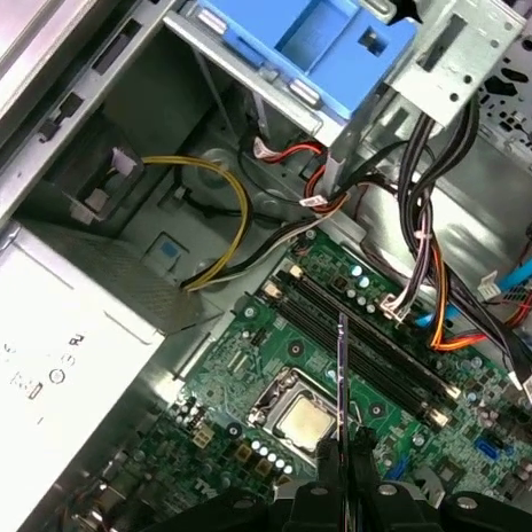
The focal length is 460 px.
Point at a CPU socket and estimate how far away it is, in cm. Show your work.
Location: (294, 409)
Opposite edges: (265, 390), (330, 434)
Size in the image = √((330 - 265)² + (434 - 390)²) = 78 px
True size ≈ 5.7 cm
Distance from the camera = focal length × true size / size in the image = 460 × 5.7 / 78 = 33.6 cm
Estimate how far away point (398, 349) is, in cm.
32.9
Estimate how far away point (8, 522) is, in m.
0.19
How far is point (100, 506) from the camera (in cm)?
28.5
